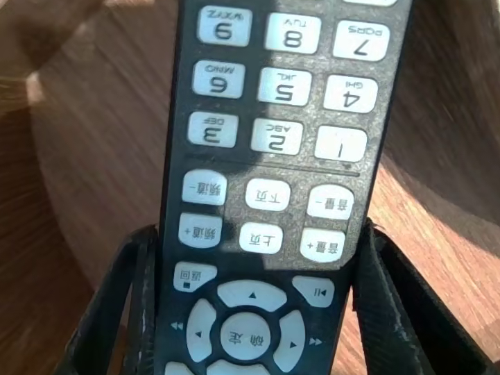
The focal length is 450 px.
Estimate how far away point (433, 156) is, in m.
0.179
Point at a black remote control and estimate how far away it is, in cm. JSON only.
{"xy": [286, 55], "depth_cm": 9.2}
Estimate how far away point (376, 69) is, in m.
0.092
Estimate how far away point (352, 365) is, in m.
0.212
